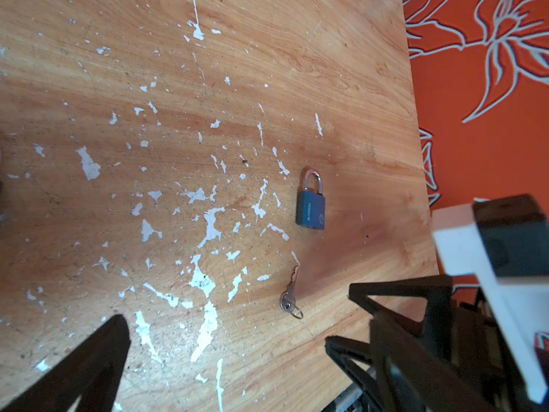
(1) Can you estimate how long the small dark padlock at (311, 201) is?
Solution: About 6.6 centimetres, I think.
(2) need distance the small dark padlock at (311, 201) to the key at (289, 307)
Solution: Around 10.4 centimetres, point to point.
